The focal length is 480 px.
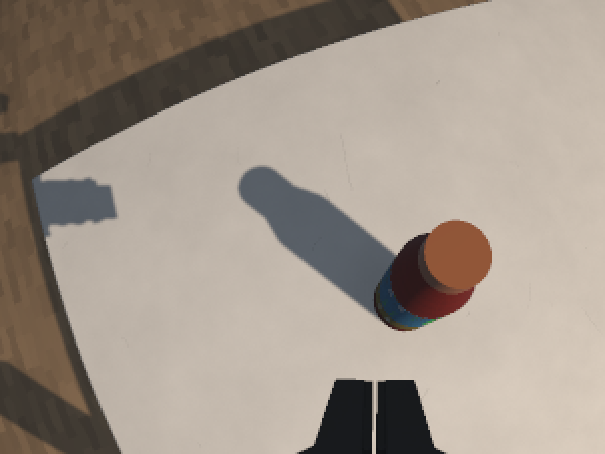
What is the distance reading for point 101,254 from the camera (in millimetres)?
336

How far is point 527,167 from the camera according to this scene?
0.346 metres

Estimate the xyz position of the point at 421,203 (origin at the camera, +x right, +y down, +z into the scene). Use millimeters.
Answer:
(85, -17, 339)

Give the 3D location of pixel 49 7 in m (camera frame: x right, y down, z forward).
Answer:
(-0.836, -0.713, 1.306)

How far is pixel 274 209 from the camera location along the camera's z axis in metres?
0.341

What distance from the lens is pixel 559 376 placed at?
0.297 m

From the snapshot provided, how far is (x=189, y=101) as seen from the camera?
37.0cm

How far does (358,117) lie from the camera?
1.185 ft

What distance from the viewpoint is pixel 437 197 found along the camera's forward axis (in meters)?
0.340

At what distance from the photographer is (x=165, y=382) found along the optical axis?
1.009 ft

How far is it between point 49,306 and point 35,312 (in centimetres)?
4.4

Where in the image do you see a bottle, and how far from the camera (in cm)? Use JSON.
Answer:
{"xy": [443, 266], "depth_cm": 19.0}
